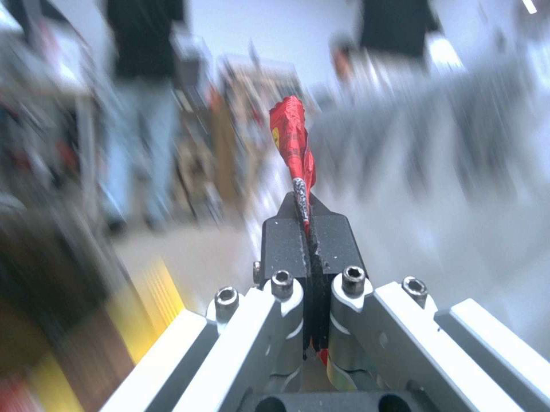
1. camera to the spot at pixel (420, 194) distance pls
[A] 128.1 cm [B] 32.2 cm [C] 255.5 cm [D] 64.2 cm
[B]
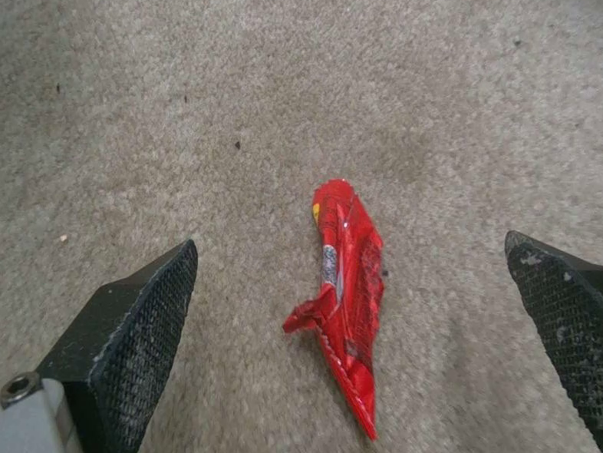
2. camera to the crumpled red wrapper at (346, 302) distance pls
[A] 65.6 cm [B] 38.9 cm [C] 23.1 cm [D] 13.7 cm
[D]
